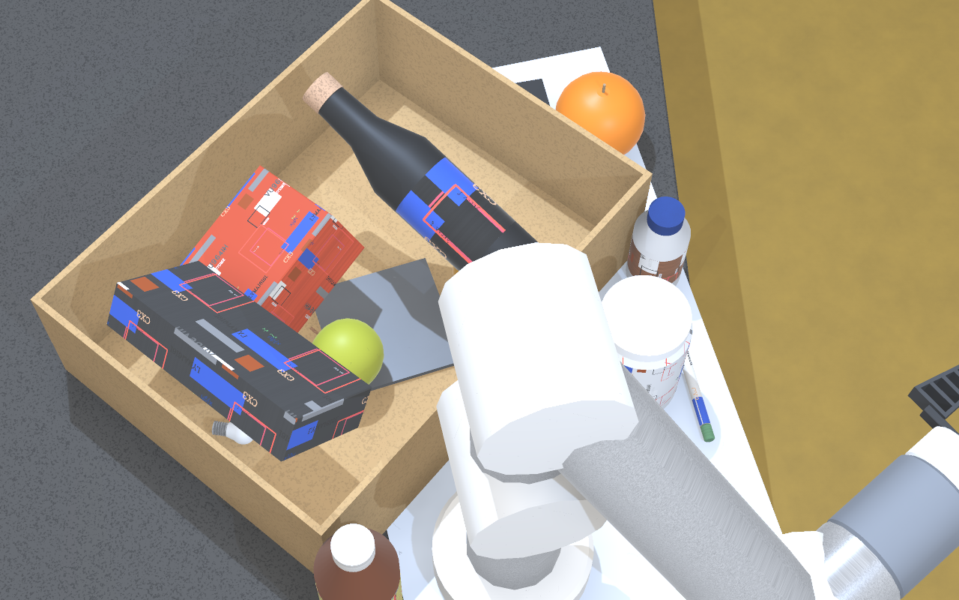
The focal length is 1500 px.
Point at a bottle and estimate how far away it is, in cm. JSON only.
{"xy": [659, 241], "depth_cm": 123.3}
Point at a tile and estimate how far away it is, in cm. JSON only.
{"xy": [395, 319], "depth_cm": 127.4}
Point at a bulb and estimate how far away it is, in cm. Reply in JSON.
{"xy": [230, 432], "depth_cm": 120.9}
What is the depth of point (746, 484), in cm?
121.4
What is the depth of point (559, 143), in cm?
126.8
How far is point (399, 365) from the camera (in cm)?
125.2
